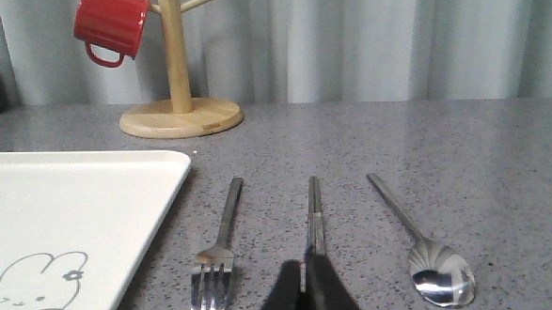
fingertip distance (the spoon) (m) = 0.175
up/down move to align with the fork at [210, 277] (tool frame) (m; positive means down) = +0.080
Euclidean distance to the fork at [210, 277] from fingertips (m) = 0.158
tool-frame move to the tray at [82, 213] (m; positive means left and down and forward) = (+0.171, +0.090, +0.224)
